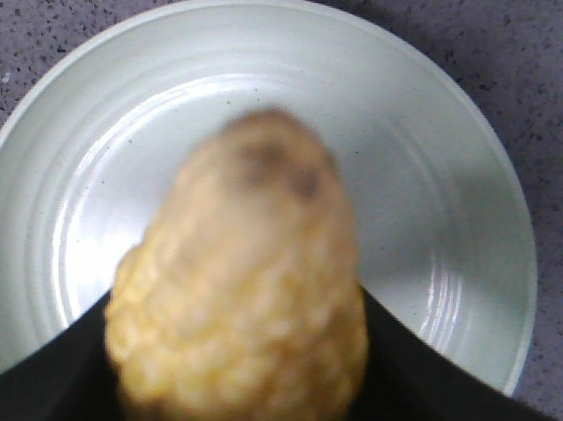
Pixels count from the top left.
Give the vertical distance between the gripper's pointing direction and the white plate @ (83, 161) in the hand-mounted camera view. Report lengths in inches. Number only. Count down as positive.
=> -0.4
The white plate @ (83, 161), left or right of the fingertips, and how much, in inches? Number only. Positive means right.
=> -2.3
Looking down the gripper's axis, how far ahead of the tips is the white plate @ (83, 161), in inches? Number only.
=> 3.2
